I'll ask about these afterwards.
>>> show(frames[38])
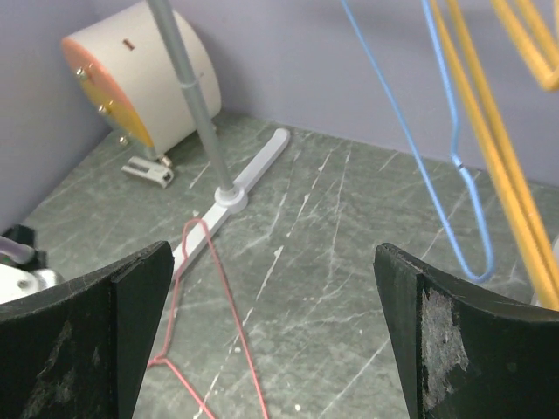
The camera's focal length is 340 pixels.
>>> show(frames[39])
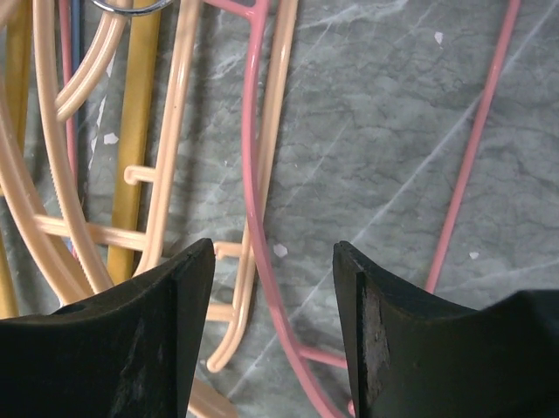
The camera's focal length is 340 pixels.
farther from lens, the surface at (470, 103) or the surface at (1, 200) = the surface at (1, 200)
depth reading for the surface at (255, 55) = 0.164 meters
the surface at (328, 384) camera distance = 0.186 meters
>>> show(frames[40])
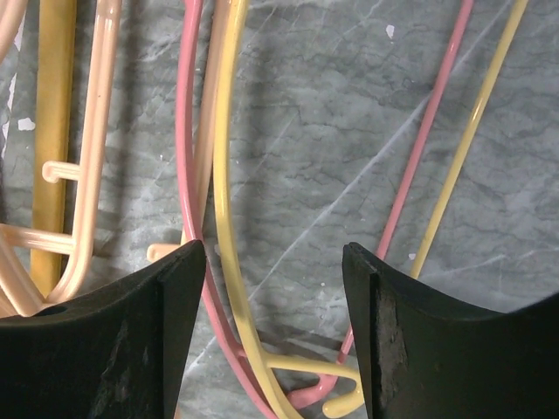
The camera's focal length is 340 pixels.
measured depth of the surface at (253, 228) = 0.174 meters
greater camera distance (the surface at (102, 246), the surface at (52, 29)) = the surface at (102, 246)
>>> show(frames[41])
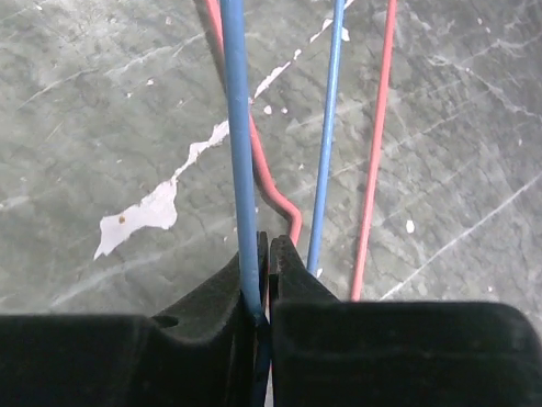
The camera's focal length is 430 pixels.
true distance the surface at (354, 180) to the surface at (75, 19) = 0.142 meters
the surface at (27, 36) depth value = 0.140 meters
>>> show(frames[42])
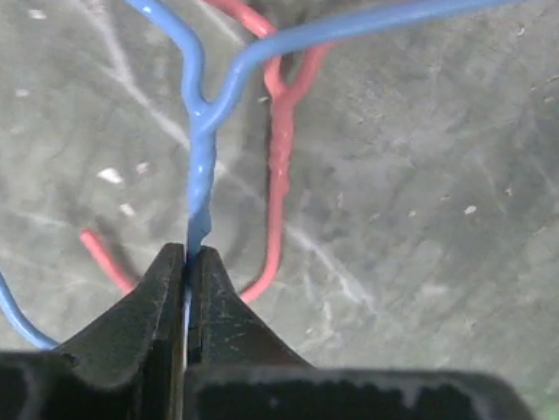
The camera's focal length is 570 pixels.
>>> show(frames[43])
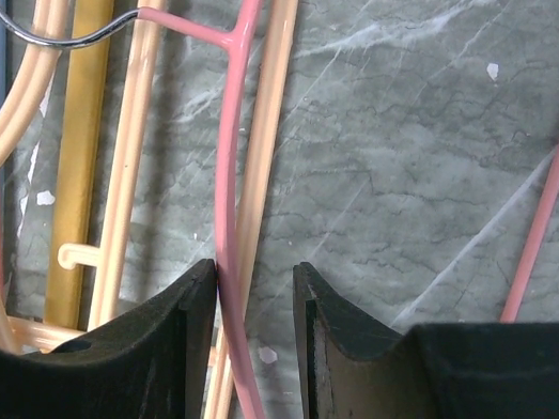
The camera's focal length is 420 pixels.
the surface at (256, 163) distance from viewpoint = 0.156 meters
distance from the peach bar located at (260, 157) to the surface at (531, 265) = 0.103 meters
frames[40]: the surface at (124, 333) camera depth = 0.073 meters
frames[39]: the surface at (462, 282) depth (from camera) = 0.173 meters
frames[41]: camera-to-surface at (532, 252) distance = 0.323 meters
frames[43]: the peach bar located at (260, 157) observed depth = 0.156 meters
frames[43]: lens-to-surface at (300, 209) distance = 0.158 meters
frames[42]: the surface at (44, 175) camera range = 0.158 meters
